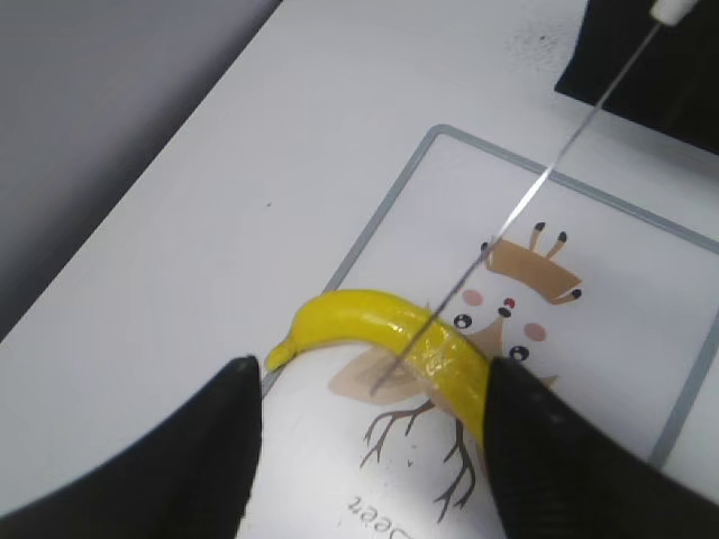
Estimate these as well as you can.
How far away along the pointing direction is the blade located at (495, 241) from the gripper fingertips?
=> 23.1 cm
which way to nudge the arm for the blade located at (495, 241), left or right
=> right
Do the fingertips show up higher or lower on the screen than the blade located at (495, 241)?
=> lower
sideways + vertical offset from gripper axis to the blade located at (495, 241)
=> 8.1 cm to the right, 4.4 cm down
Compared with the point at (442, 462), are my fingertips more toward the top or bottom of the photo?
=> top
